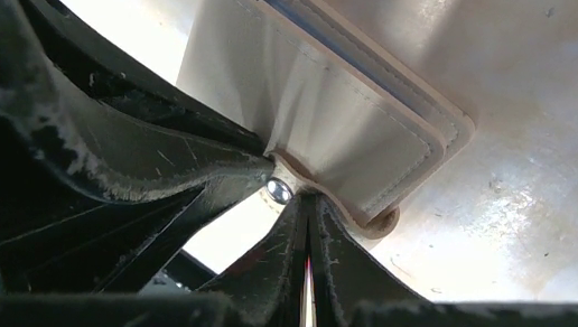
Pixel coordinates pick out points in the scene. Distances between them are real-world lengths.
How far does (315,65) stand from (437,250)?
0.08m

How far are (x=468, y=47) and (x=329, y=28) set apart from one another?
0.03 m

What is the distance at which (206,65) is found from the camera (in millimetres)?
143

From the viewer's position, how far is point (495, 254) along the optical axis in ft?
0.47

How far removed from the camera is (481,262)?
15.0 centimetres

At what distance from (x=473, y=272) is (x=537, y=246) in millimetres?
26

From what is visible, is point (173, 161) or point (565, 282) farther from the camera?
point (565, 282)

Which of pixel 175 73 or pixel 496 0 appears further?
pixel 175 73

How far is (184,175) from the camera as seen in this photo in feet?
0.33

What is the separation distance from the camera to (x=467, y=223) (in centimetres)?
14.3

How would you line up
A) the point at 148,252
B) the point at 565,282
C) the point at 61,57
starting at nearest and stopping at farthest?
the point at 61,57
the point at 148,252
the point at 565,282

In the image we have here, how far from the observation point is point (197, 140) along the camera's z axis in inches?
4.68

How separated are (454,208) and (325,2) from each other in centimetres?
7.1

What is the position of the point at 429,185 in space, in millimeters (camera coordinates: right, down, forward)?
(42, 6, 141)

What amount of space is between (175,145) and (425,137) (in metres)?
0.06

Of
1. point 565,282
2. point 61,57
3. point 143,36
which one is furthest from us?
point 143,36

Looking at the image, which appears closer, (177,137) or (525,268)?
(177,137)

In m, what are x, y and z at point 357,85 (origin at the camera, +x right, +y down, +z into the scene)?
(0.017, -0.019, 0.116)

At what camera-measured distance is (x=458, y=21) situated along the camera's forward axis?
10.5 centimetres

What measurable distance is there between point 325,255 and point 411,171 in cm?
4.3

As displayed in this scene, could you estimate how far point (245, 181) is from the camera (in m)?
0.14

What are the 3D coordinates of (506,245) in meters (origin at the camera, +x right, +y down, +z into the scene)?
(0.064, 0.024, 0.140)

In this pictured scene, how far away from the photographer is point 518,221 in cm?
13.2
